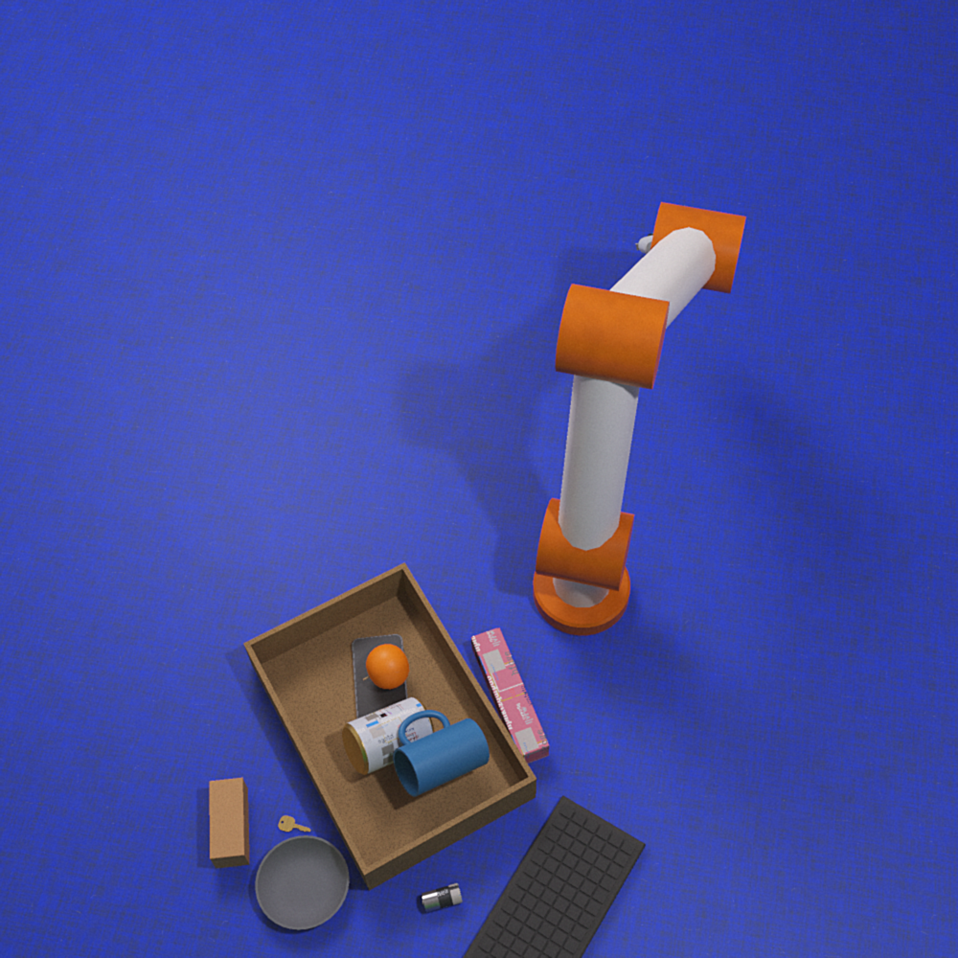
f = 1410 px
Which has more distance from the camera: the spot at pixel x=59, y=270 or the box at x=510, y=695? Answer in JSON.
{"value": "spot at pixel x=59, y=270"}
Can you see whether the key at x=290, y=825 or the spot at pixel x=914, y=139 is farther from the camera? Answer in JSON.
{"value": "spot at pixel x=914, y=139"}
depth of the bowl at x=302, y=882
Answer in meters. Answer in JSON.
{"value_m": 1.9}
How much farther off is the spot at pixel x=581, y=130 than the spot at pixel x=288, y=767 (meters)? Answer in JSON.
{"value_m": 0.6}
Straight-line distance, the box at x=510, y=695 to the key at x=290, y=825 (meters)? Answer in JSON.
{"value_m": 0.4}
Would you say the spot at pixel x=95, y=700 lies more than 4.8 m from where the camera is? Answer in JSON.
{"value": false}
